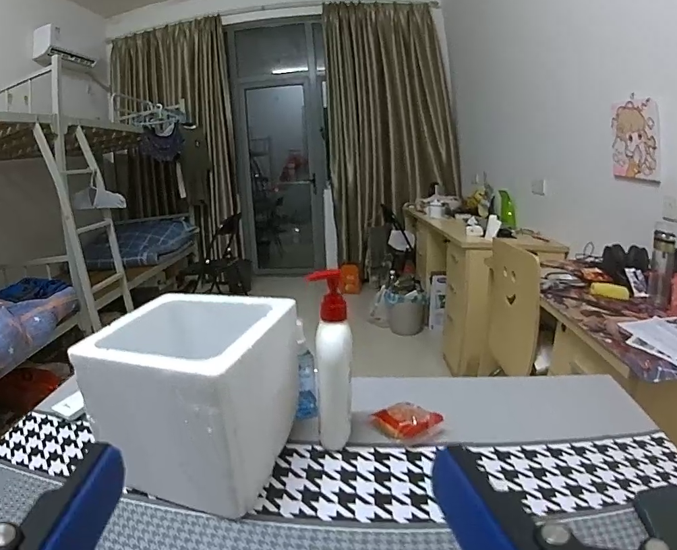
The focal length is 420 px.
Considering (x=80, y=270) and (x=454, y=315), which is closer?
(x=80, y=270)

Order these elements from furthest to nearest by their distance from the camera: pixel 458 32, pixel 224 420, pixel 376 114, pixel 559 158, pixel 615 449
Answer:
1. pixel 376 114
2. pixel 458 32
3. pixel 559 158
4. pixel 615 449
5. pixel 224 420

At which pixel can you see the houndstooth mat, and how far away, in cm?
(342, 502), 35.3 cm

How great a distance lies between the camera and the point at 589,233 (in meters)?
1.62

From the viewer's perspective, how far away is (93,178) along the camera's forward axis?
1874 millimetres

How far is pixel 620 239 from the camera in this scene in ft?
4.51

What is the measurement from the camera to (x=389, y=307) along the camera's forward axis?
267.5 cm

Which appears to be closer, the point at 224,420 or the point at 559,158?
the point at 224,420

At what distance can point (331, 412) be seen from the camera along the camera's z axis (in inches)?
16.62

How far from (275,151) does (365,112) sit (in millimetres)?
957

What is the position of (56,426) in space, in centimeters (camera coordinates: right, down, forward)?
(-38.4, 20.1, 44.3)

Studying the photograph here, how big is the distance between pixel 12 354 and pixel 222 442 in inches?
53.89

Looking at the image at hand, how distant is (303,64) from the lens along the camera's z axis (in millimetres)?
3707

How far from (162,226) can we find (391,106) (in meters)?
2.36

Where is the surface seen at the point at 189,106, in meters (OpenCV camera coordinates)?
(-1.360, -1.673, 3.587)

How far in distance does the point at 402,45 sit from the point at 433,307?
8.294 feet

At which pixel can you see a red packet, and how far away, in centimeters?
(406, 418), 45.6 centimeters

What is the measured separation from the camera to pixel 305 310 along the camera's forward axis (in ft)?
10.38

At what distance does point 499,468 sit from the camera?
392 mm
